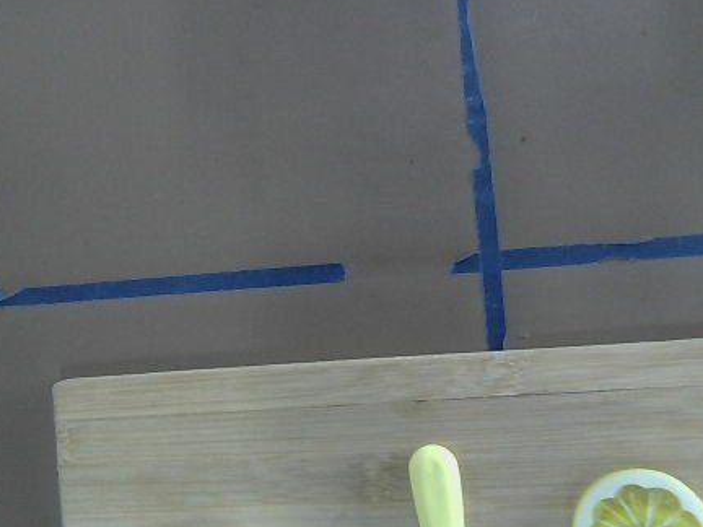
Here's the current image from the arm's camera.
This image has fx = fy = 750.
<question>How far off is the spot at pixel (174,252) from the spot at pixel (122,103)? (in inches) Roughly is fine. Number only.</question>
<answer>3</answer>
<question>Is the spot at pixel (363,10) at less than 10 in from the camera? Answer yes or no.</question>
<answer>no</answer>
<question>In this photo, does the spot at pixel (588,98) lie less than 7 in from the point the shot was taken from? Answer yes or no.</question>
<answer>no</answer>
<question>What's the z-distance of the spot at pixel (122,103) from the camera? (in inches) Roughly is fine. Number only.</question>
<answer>16</answer>
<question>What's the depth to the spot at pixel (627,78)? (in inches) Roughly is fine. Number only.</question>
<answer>14</answer>
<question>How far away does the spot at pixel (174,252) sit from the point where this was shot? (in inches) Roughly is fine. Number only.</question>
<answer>16</answer>
